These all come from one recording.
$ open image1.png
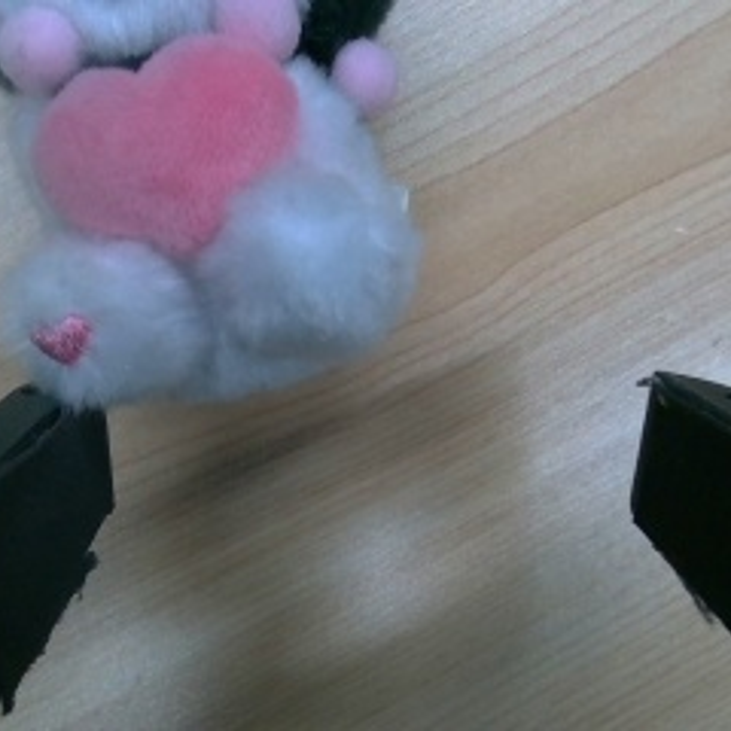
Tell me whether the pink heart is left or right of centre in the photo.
Left.

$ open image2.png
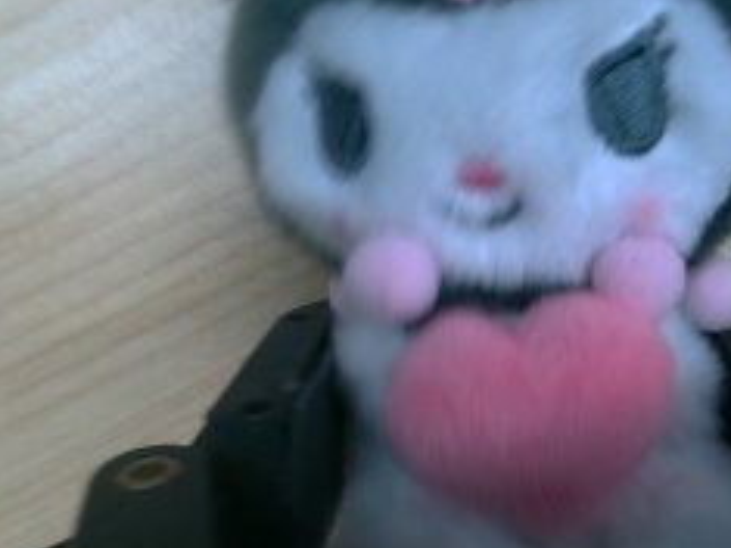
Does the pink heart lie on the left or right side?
Right.

